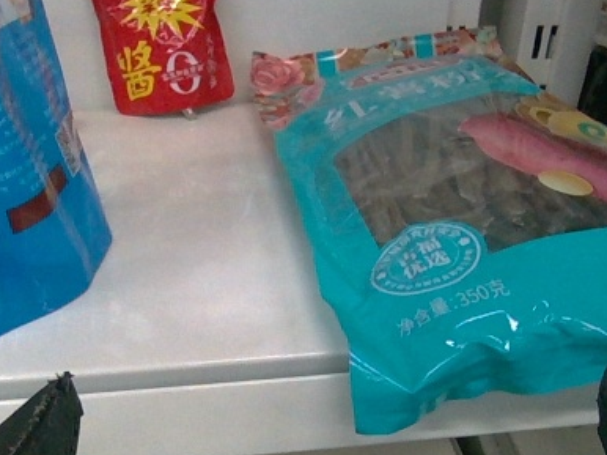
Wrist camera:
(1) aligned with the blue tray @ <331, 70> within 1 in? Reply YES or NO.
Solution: not in view
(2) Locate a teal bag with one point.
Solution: <516, 232>
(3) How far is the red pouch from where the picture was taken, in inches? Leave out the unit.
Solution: 18.3
